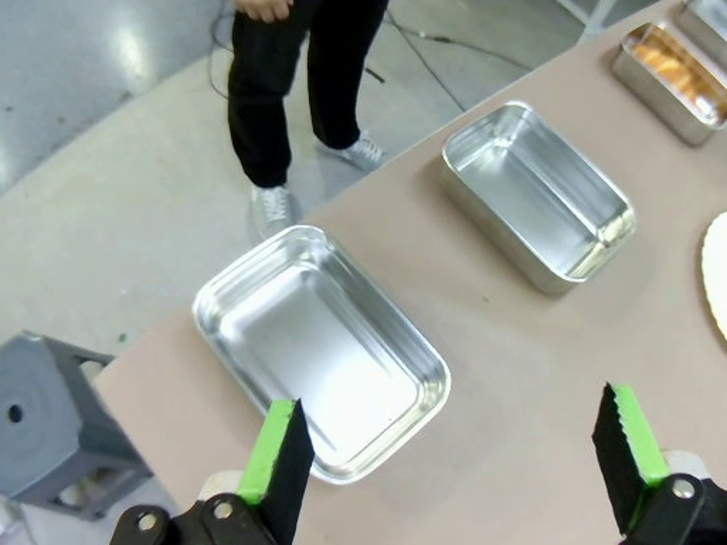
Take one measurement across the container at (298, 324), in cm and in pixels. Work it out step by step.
Physical size: about 13.3 cm
Edge pixels: (257, 404), (386, 298)
Size in pixels = sqrt((386 - 257)^2 + (404 - 298)^2) = 167 px
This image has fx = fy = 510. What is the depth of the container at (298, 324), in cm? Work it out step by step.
Depth = focal length * physical size / size in pixels = 510 * 13.3 / 167 = 40.6 cm
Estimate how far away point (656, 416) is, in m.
0.457
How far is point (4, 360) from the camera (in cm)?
74.7
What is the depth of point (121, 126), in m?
1.491
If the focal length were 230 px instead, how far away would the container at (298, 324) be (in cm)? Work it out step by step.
Depth = focal length * physical size / size in pixels = 230 * 13.3 / 167 = 18.3 cm
